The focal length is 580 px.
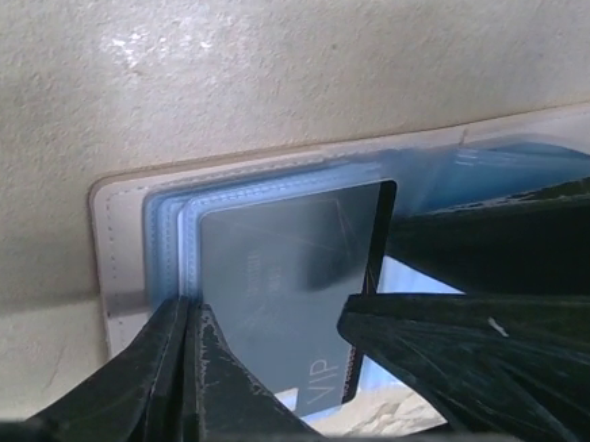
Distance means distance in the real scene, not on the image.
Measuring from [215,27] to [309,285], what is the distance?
79mm

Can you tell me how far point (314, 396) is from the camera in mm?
193

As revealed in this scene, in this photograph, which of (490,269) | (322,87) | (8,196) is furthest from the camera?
(490,269)

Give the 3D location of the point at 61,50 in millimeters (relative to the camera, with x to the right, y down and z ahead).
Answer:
(-45, -33, 106)

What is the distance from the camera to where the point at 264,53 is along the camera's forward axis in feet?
0.42

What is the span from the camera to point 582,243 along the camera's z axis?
0.15 metres

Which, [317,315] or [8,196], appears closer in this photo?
[8,196]

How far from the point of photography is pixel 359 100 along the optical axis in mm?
147

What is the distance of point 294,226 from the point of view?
0.508ft

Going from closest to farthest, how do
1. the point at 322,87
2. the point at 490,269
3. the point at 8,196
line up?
the point at 8,196
the point at 322,87
the point at 490,269

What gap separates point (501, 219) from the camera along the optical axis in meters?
0.15

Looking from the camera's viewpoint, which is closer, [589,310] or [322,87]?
[589,310]

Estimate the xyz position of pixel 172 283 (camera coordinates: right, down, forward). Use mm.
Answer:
(-32, 16, 148)

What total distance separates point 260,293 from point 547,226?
0.242 feet

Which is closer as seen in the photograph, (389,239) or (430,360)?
(430,360)

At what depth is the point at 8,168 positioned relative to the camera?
4.49 inches

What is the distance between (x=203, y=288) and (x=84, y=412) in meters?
0.08

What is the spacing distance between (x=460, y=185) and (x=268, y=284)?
6.3cm

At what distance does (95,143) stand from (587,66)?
0.14 m

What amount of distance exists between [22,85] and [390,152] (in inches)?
3.71

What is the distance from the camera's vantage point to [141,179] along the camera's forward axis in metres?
0.13

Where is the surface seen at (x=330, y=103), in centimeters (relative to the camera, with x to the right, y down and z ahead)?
(0.8, -2.9, 14.3)

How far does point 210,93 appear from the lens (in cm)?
12.6
